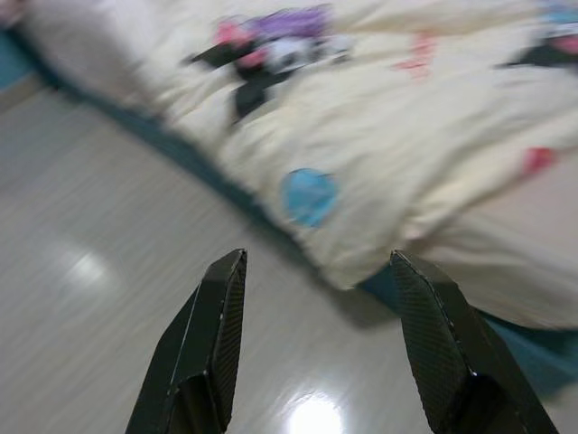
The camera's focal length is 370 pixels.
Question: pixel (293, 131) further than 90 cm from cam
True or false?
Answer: False

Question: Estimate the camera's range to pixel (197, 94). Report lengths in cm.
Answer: It's 56.2 cm away.

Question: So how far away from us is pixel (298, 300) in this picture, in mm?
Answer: Looks like 818 mm.

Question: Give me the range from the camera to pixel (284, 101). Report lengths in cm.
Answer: Somewhere near 52.4 cm.

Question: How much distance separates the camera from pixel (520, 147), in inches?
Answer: Pixel (520, 147) sits about 17.3 in away.

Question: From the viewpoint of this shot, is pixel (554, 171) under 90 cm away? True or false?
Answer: True

